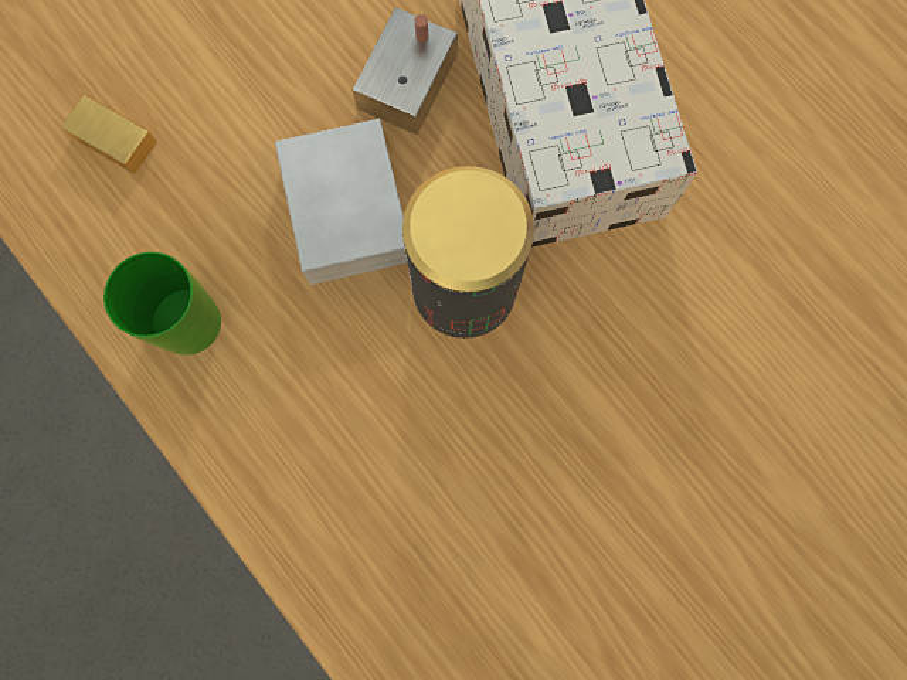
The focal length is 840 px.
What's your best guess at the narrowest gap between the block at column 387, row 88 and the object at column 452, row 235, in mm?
77 millimeters
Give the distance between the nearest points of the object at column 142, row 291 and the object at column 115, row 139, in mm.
86 millimeters
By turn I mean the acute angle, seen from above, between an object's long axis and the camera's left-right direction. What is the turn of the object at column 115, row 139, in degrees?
31 degrees
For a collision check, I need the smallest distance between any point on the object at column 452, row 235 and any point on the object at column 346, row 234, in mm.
5 millimeters
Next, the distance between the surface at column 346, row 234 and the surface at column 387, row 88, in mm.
102 millimeters
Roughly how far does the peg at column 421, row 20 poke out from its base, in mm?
19 millimeters
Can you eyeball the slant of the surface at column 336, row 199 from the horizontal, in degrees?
0 degrees
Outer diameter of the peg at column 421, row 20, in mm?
8 millimeters
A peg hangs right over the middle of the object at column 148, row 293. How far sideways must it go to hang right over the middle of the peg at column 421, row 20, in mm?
235 millimeters
